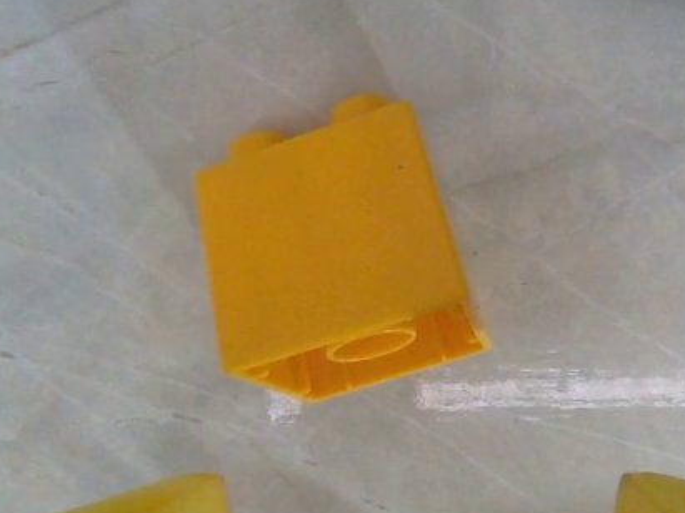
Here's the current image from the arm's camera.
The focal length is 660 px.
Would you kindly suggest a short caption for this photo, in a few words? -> Yellow toy brick on a grey surface
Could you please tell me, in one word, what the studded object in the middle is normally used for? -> Building
Edge to edge, how wide is the small yellow studded plastic brick at pixel x=329, y=250 in cm? Answer in JSON. -> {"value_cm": 3.1}
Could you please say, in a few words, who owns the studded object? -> I can't tell from the photo.
